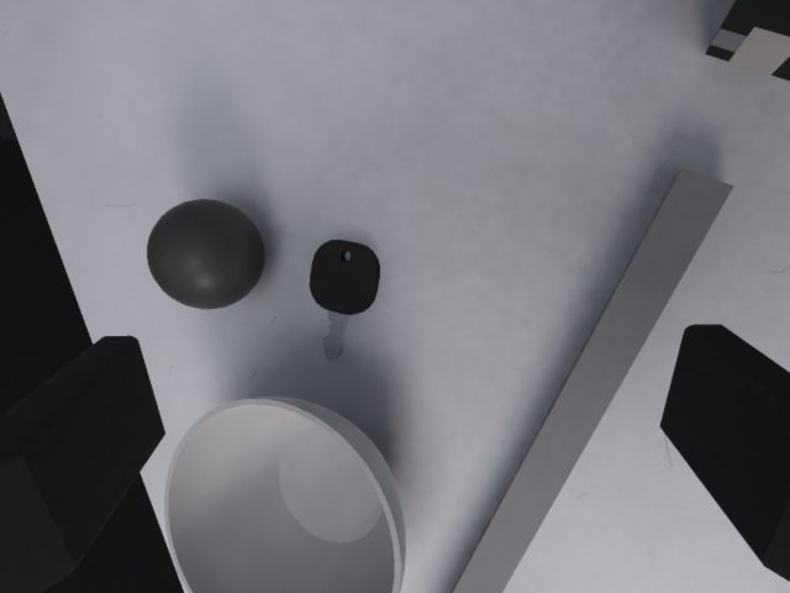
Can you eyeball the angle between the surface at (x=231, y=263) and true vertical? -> About 26 degrees.
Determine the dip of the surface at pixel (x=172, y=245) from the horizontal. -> About 11 degrees.
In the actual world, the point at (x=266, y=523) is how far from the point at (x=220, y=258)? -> About 4 in.
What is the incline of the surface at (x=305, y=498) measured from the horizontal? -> About 0 degrees.
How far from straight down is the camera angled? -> About 21 degrees.
